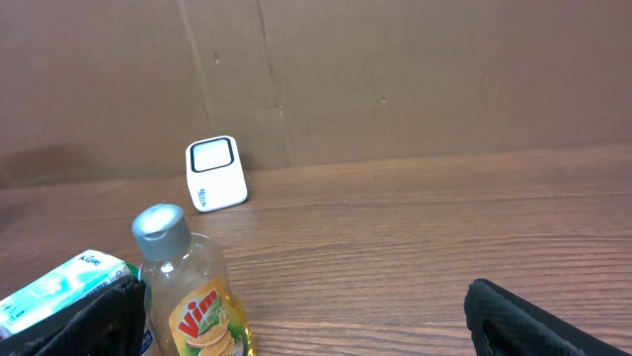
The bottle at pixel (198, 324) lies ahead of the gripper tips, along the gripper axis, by 0.08 meters.
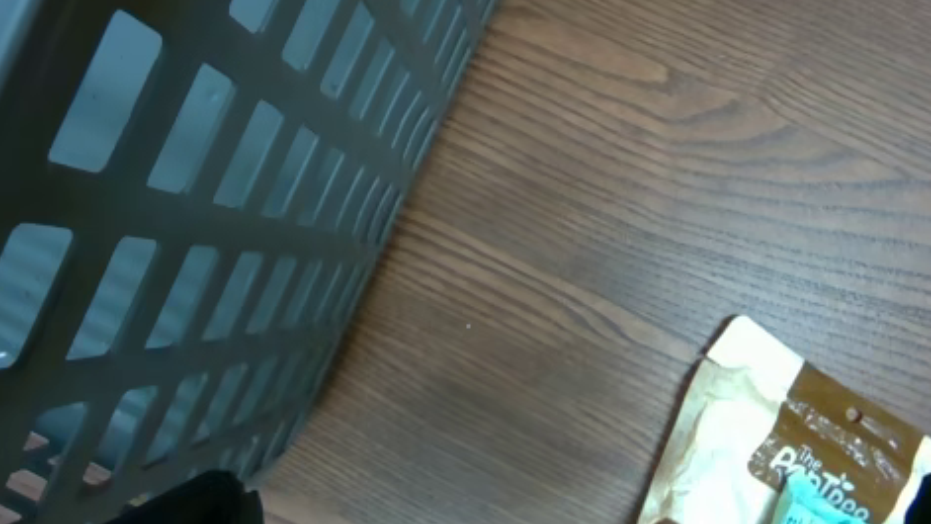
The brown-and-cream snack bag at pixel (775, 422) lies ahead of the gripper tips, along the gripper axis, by 0.18 meters.
